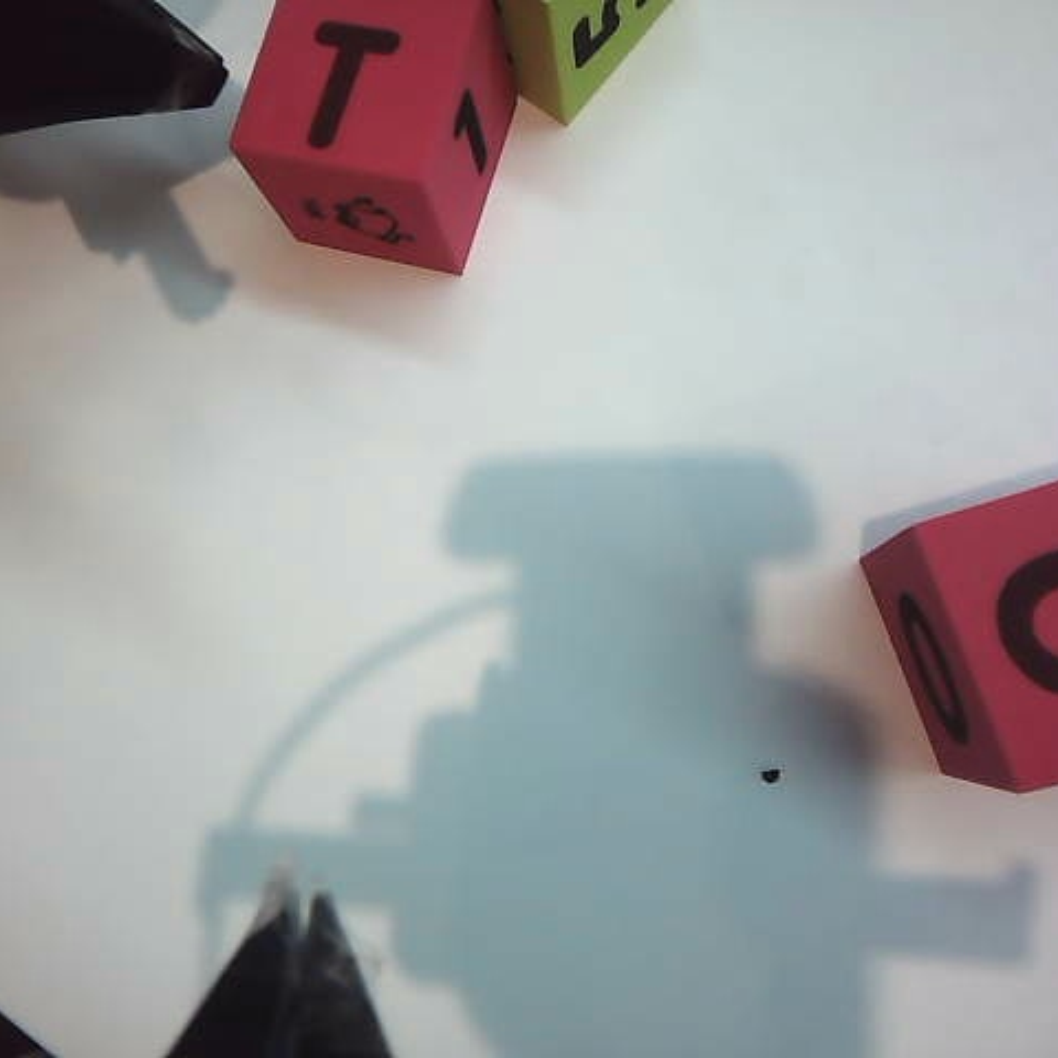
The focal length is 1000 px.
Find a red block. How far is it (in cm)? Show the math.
Location: (981, 585)
Opposite edges: (970, 507), (1053, 784)
Span in the image = √((1053 - 970)² + (784 - 507)²) = 289 px
Physical span ≈ 4.9 cm
Distance from the camera = focal length · physical span / span in the image = 1000 · 4.9 / 289 = 17.0 cm
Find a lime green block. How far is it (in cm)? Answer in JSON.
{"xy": [569, 45], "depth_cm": 23.8}
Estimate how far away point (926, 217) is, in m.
0.239
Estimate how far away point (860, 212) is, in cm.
24.3
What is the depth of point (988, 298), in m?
0.233
